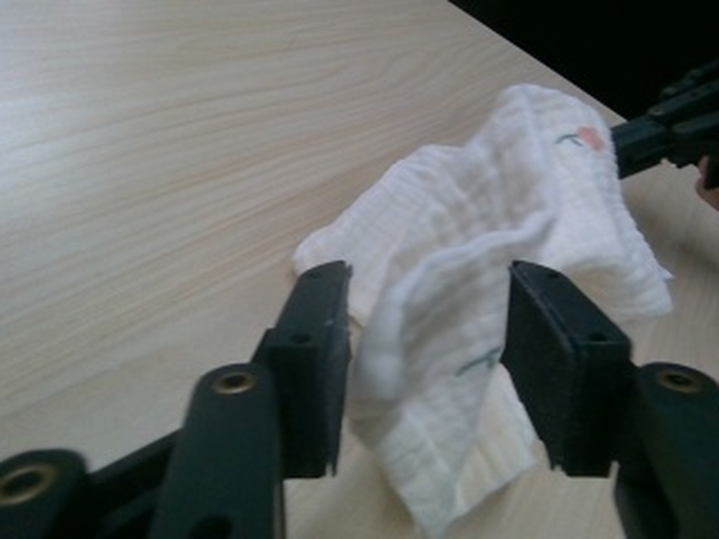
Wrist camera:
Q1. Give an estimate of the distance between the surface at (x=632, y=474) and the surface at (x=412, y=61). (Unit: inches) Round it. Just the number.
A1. 16

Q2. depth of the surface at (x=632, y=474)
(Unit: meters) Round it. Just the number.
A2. 0.07

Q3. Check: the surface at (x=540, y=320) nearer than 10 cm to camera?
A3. yes

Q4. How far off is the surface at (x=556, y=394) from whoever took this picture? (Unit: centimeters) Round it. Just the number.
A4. 8

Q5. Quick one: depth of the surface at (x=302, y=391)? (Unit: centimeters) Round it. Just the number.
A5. 7

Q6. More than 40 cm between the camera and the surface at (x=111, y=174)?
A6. no

